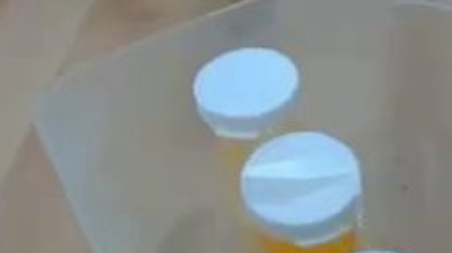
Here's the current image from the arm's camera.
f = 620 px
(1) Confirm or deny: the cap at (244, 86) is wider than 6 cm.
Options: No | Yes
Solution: No
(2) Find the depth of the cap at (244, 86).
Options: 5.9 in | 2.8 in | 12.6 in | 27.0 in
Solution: 5.9 in
